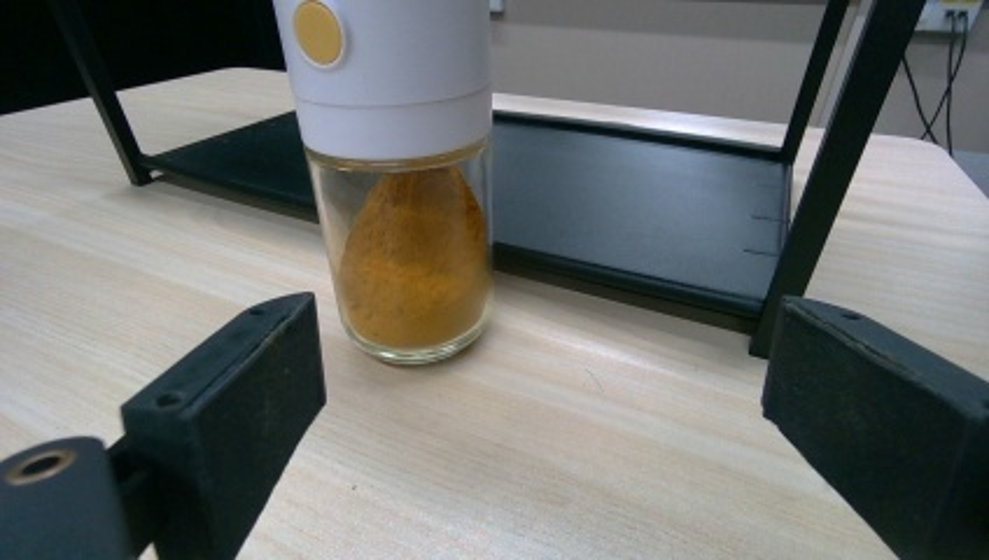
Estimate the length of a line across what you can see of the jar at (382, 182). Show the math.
Real size ~ 7.2 cm
Endpoints: (313, 182), (488, 182)
Size in pixels = 488 - 313 = 175 px
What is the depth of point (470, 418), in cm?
21.6
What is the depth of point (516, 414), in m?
0.219
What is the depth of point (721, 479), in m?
0.192
